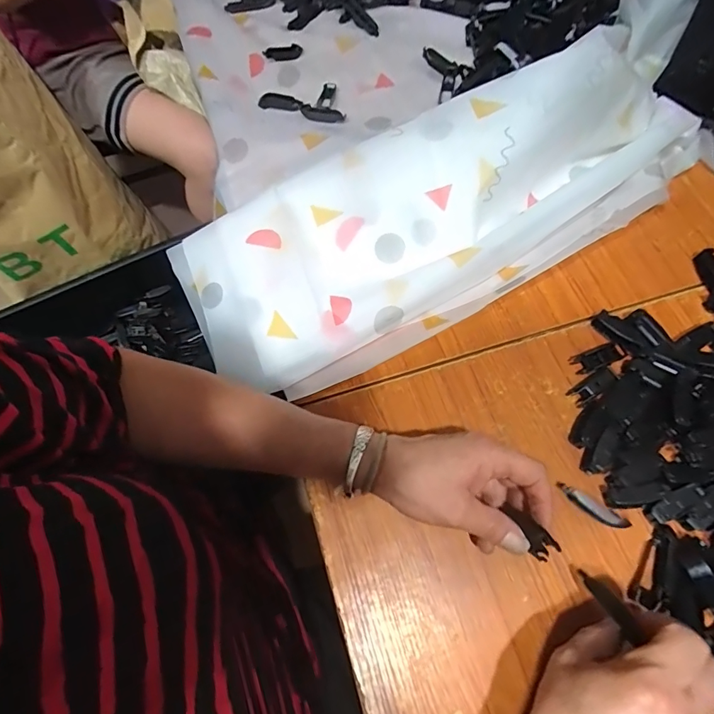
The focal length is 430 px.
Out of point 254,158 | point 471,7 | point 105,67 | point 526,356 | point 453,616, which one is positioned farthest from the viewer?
point 105,67

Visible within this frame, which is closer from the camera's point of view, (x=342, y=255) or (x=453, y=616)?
(x=453, y=616)

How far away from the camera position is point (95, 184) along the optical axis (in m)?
0.732

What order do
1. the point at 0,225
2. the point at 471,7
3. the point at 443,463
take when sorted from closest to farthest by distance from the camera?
the point at 443,463
the point at 471,7
the point at 0,225

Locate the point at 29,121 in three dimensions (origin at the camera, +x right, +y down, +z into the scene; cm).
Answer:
(-47.0, -33.8, 61.6)

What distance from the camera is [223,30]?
0.625 m

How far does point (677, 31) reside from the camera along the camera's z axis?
0.467 meters

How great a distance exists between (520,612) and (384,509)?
0.130 m

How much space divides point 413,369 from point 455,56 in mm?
437

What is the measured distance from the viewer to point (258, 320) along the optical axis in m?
0.423

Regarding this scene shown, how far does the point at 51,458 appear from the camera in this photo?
0.240 meters

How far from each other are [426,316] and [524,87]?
0.774 feet

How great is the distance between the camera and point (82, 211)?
0.703 meters

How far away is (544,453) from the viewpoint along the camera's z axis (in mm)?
383

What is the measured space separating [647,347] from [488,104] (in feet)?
0.906

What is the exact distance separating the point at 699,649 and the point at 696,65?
0.625 metres

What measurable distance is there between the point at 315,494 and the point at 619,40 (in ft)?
1.783

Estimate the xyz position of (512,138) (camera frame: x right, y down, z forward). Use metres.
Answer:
(0.151, -0.213, 0.417)

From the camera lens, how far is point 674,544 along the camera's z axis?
0.342 metres

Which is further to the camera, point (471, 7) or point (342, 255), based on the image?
point (471, 7)

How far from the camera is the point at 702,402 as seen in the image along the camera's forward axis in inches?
14.43

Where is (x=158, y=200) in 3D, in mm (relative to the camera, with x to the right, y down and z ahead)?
(-540, -426, 1166)

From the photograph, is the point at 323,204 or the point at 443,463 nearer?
the point at 443,463
